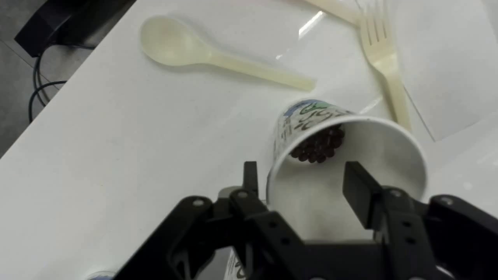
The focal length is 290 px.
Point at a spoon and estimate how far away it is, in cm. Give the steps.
Position in the image: (175, 42)
Edges: (140, 33), (314, 82)
Apparent size = √((314 - 140)² + (82 - 33)²) = 181 px
Real size ≈ 15.1 cm
Depth = focal length · real size / apparent size = 290 · 15.1 / 181 = 24.2 cm
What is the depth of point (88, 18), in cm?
103.4
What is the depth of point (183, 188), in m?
0.285
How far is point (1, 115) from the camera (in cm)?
116.9
